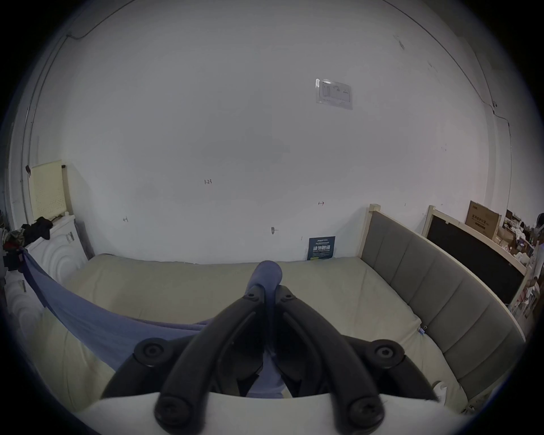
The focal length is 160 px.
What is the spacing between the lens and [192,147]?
0.70 m

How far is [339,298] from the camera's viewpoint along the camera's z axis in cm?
60.7

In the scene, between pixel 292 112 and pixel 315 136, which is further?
pixel 315 136

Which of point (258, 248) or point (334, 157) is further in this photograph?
point (258, 248)

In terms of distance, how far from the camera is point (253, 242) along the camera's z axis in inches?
35.71

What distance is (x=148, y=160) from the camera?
67.9 centimetres

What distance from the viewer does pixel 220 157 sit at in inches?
28.91

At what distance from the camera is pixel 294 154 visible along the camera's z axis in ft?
2.52

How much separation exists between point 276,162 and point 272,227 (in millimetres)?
350

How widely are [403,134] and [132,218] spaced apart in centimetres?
187.1

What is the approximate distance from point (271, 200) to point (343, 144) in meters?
0.51

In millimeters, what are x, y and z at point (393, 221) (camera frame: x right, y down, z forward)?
(614, 20, 661)

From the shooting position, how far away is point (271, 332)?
0.279 ft

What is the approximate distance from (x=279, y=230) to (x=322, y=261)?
31.8 centimetres

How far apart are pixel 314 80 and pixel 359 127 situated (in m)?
0.36

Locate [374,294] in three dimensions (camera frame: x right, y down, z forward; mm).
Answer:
(468, 349, 584)

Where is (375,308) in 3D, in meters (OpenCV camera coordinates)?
(0.432, 0.377, 0.511)

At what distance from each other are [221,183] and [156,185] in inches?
15.27

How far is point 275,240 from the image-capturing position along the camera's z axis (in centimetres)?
91.9

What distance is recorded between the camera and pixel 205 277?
0.74m

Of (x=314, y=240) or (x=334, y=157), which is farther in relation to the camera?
(x=314, y=240)
